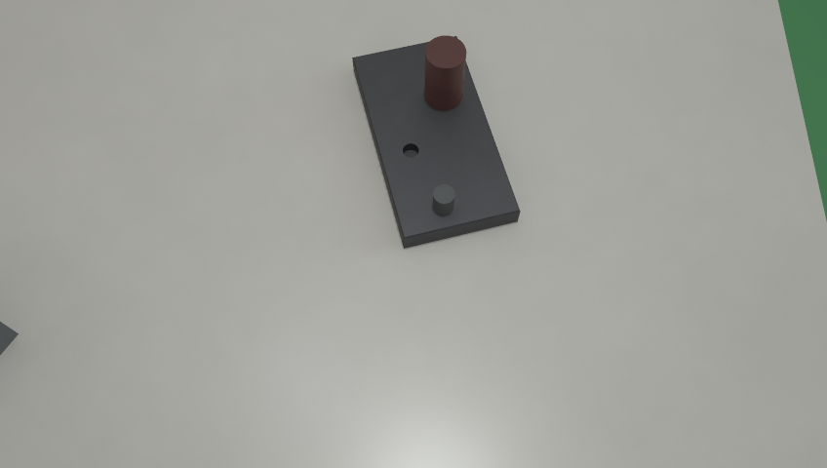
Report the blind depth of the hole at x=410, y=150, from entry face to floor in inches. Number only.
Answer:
0.2
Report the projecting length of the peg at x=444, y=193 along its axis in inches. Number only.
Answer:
0.4
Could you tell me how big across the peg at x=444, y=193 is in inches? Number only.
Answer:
0.3
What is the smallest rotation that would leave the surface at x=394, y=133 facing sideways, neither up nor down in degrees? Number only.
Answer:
90
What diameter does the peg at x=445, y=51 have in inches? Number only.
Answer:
0.6
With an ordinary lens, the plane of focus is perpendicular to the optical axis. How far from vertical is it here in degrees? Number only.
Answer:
64
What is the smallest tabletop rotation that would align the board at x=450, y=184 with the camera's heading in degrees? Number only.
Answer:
15
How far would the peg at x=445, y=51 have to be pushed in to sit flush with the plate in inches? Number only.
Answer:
1.0
